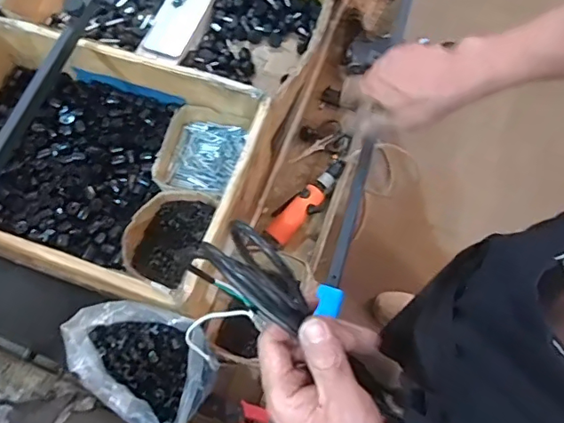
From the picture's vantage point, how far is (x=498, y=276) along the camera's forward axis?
17.32 inches

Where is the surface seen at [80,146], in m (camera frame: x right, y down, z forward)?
(-0.355, -0.115, 0.872)

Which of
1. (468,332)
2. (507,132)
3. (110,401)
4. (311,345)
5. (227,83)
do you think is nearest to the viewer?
(311,345)

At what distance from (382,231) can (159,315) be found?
979 millimetres

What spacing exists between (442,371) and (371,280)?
1.006 meters

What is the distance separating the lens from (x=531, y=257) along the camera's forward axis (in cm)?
39.8

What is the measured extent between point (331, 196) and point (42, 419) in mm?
558

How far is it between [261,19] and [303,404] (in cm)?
80.6

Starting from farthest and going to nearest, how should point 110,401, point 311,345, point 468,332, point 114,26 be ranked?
point 114,26 > point 110,401 > point 468,332 > point 311,345

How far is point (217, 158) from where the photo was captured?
0.877m

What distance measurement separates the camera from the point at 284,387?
1.319ft

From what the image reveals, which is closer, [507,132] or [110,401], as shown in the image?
[110,401]

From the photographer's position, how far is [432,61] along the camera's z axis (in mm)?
536

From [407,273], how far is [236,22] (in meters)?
0.894

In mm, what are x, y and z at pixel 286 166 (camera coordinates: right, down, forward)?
(7, -84, 942)

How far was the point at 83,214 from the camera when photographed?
32.85 inches

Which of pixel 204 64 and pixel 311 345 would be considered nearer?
pixel 311 345

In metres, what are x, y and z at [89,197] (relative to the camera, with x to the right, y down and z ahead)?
(-0.326, -0.024, 0.846)

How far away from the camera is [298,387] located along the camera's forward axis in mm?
403

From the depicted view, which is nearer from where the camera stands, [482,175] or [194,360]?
[194,360]

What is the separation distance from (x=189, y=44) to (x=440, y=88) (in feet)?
1.867

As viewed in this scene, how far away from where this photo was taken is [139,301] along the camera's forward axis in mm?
678

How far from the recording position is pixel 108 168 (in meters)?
0.874
